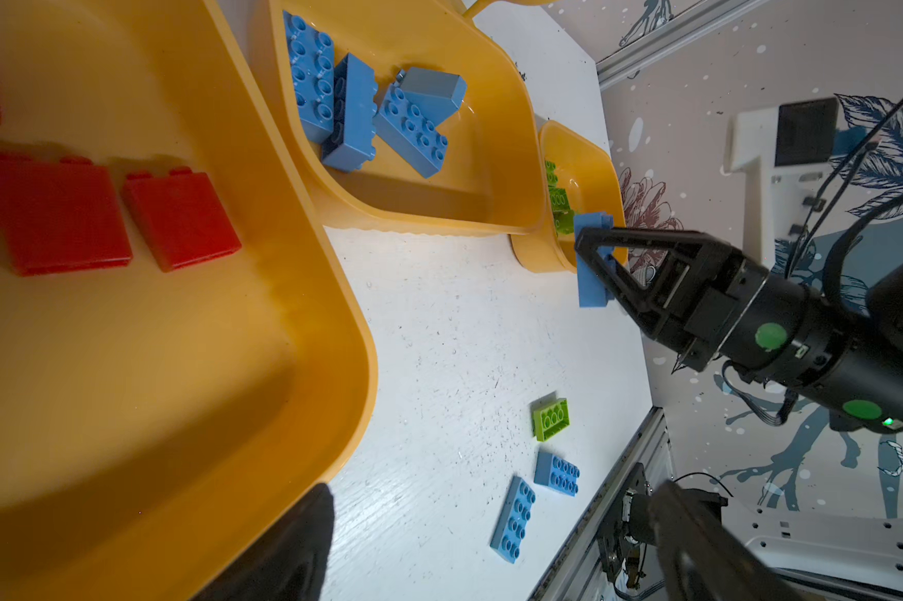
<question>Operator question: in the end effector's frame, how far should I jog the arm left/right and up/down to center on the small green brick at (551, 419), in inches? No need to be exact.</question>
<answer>Right 3 inches, down 8 inches.</answer>
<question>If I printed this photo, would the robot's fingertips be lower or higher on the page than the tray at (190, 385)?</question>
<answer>In the photo, the robot's fingertips appear lower than the tray at (190, 385).</answer>
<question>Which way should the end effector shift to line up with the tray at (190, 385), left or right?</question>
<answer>Left.</answer>
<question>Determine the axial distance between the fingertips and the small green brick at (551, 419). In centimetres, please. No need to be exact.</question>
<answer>24 centimetres.</answer>
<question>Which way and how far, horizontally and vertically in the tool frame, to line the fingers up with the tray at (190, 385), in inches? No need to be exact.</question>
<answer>Left 6 inches, down 1 inch.</answer>
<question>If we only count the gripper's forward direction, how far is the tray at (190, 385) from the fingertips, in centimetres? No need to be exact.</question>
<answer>8 centimetres.</answer>
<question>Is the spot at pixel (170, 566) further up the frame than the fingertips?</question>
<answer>No.</answer>
